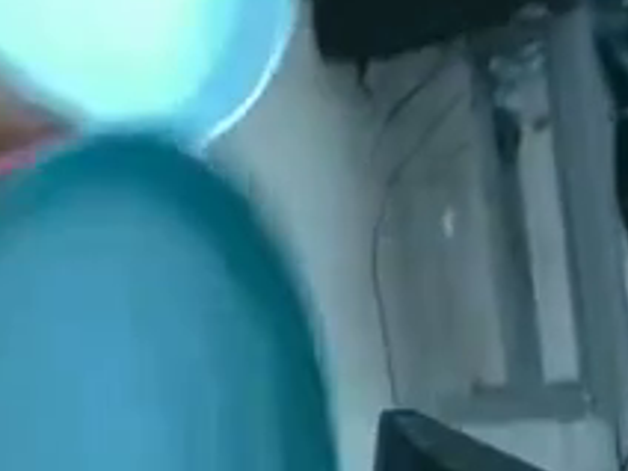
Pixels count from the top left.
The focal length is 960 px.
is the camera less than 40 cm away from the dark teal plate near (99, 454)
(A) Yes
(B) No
A

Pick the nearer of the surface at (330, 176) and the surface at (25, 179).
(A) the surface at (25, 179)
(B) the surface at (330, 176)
A

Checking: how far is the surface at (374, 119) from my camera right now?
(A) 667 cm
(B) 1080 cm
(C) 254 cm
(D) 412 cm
C

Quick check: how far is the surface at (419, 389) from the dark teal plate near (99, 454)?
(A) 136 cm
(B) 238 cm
B

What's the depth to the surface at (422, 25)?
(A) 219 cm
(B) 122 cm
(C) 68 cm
A

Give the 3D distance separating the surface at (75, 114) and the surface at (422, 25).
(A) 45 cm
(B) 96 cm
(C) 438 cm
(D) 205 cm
D

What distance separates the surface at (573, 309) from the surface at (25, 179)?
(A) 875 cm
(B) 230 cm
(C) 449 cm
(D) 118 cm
B

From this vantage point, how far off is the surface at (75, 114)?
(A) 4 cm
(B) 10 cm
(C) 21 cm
C

